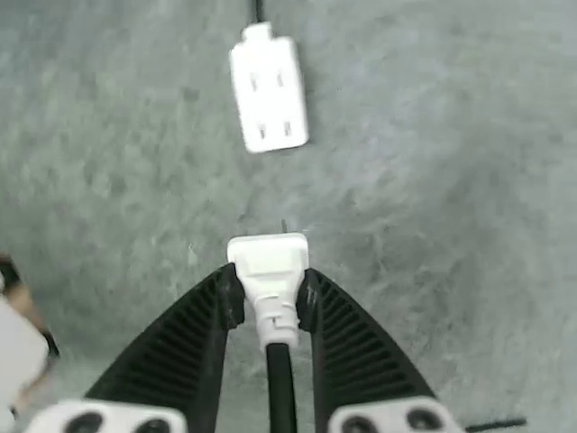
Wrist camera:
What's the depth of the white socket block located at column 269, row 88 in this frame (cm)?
20.4 cm
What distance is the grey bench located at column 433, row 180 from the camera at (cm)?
24.1 cm
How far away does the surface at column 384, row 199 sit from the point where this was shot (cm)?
24.2 cm
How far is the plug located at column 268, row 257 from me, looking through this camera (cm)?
13.1 cm
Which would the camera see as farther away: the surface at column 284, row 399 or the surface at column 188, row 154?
the surface at column 188, row 154
